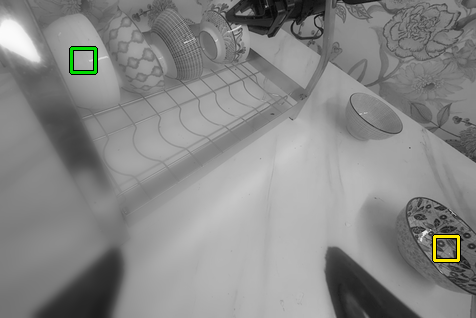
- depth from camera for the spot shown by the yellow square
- 12.5 inches
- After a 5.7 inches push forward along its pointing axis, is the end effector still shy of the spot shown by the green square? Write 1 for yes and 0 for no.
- 1
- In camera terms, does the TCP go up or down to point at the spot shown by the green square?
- Up
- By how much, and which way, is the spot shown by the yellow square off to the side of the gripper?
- 13.4 inches right
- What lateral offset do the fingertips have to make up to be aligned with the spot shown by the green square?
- 6.2 inches left
